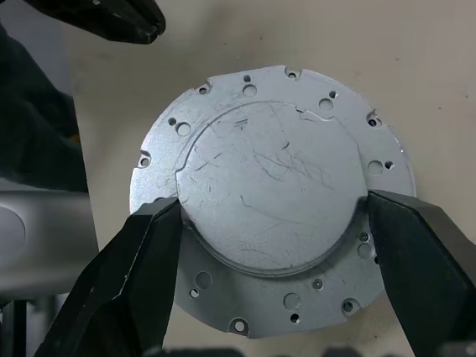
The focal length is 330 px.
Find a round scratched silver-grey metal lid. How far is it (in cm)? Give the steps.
Pixel: (270, 154)
Edges: (223, 330), (310, 72)
Apparent size = √((310 - 223)² + (330 - 72)²) = 272 px
Real size ≈ 8.6 cm
Depth = focal length × real size / apparent size = 330 × 8.6 / 272 = 10.4 cm
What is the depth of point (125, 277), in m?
0.062
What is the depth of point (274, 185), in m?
0.099
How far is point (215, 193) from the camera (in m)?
0.100
